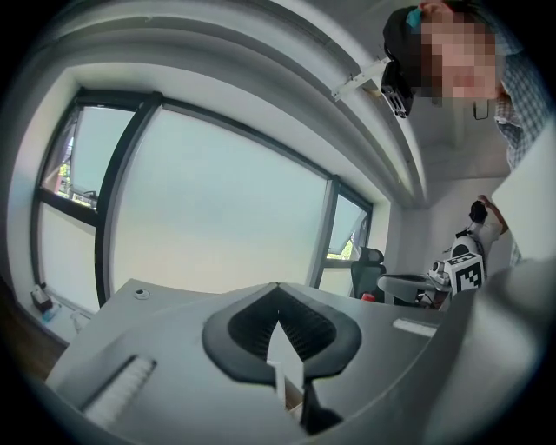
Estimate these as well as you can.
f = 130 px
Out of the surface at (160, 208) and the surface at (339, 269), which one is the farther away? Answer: surface at (339, 269)
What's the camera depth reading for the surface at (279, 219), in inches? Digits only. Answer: 41.1
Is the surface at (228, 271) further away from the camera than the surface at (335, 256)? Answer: No.
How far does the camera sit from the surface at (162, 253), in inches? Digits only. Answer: 25.9
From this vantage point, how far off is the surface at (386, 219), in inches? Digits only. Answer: 57.0
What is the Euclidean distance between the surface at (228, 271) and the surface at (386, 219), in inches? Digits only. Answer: 75.4
